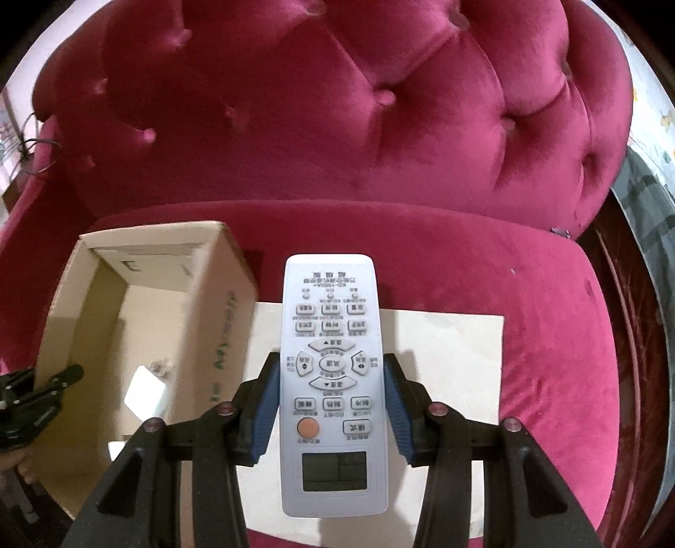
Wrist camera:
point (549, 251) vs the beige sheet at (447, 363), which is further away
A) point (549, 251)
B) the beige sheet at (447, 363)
A
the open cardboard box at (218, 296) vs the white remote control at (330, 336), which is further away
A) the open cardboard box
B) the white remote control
A
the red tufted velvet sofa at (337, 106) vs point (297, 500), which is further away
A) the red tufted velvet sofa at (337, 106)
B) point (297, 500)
A
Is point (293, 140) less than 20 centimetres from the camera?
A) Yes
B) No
B
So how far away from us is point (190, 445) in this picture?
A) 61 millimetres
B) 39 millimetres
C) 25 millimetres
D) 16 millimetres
A
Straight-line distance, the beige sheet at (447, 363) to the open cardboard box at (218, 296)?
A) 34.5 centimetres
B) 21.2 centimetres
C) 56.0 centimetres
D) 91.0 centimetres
B
